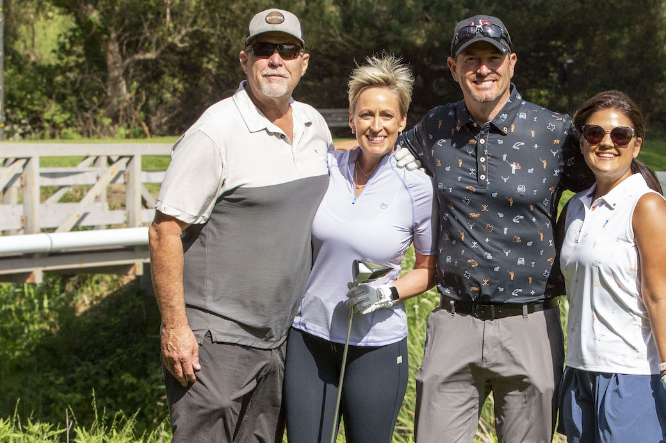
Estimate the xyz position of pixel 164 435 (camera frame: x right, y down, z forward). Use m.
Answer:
(-1.60, 2.04, 13.59)

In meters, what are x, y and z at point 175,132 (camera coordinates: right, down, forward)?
(-4.47, -2.51, 41.18)

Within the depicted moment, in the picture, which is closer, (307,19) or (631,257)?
(631,257)

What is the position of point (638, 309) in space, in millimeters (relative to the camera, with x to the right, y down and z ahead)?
(999, 288, 4620)

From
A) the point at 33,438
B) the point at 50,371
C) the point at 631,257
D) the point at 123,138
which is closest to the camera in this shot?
the point at 631,257

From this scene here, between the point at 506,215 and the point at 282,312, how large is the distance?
852 millimetres

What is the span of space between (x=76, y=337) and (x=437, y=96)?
19.7 meters

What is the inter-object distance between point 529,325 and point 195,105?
37315 mm

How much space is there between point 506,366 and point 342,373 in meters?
0.57

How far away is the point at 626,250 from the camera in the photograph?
4594mm

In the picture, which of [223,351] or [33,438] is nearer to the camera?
[223,351]

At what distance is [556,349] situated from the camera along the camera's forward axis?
494 centimetres

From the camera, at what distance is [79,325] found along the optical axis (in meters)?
20.2

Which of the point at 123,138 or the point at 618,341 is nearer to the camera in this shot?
the point at 618,341

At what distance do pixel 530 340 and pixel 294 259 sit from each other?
0.87 metres

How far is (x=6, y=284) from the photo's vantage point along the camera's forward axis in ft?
66.6

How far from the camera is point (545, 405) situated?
4920 millimetres

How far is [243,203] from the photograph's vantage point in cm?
494

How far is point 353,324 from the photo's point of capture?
4928 millimetres

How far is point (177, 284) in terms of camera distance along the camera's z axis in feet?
15.8

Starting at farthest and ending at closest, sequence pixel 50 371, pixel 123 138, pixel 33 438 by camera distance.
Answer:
pixel 123 138, pixel 50 371, pixel 33 438

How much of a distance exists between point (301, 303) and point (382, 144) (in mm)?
622

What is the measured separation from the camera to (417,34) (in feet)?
119
